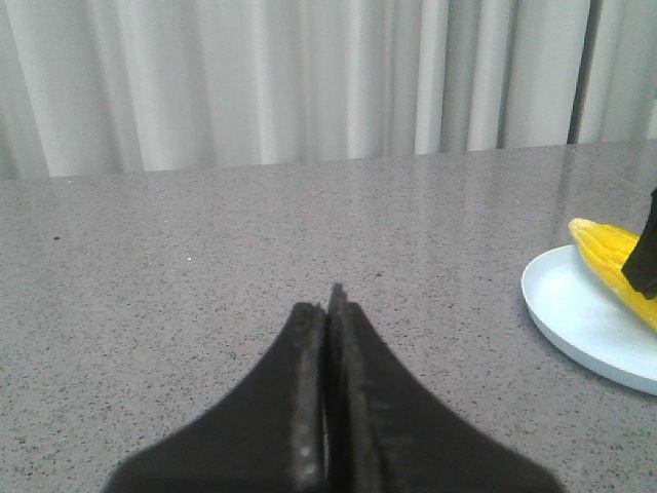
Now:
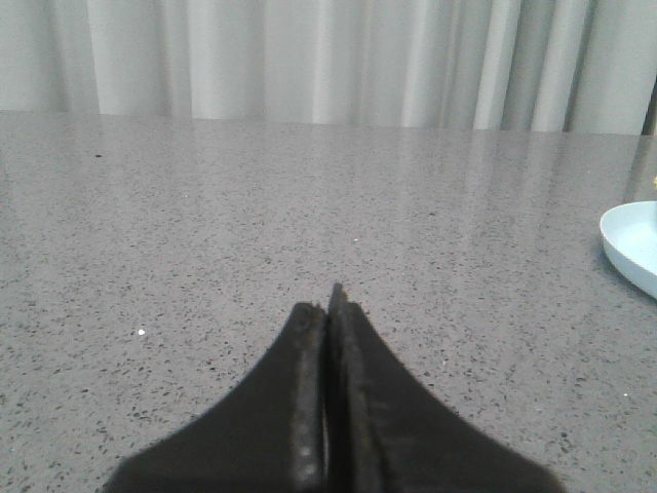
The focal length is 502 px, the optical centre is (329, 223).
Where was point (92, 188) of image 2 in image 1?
[57, 280]
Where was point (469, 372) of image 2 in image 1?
hidden
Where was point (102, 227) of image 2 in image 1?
[73, 331]
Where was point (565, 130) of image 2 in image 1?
[498, 147]
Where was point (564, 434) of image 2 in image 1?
out of view
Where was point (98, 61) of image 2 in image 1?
[41, 127]
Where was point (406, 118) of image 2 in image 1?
[351, 150]
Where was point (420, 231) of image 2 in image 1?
[369, 295]
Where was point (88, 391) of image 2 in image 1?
out of view
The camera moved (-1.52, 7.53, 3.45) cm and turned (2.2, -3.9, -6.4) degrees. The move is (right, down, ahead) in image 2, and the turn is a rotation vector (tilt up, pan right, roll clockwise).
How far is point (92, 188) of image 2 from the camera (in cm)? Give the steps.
Same point in image 1: (57, 280)
Lens distortion: small
With the camera's turn undone = (57, 280) rotated by (-2.2, 3.9, 6.4) degrees = (93, 269)
Shift in y = 269 - 188 = 81 px
Pixels from centre = 269 - 223 = 46 px
Depth = (focal length * move down - pixels from centre * move ahead) / shift = (502 * 7.53 - 46 * 3.45) / 81 = (3780.06 - 158.7) / 81 = 3621.36 / 81 = 44.7 cm
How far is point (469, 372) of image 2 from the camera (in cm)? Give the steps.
Same point in image 1: hidden, so can't triangulate
Depth by eye ~ 23.7 cm
